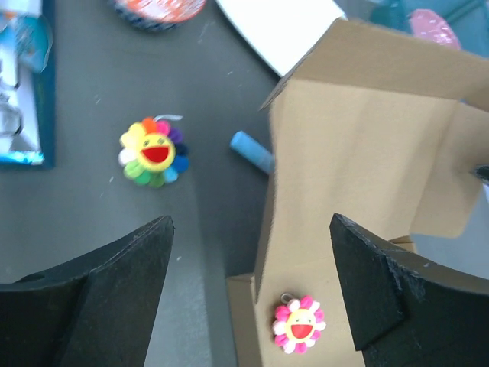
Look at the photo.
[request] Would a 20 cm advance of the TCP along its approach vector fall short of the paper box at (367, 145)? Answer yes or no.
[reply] no
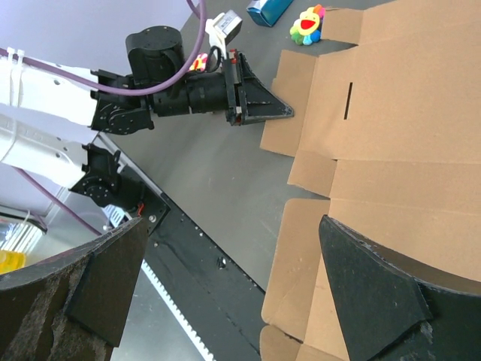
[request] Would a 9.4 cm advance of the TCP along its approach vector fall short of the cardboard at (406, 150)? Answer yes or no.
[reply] yes
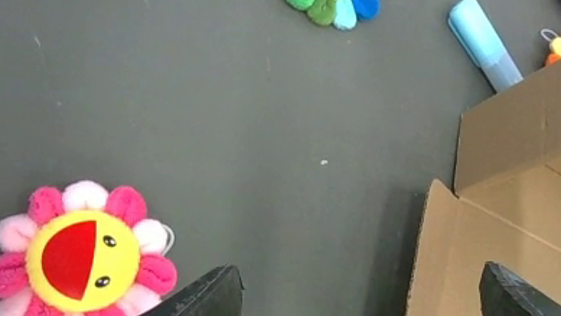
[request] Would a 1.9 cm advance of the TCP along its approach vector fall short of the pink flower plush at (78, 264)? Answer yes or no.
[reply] yes
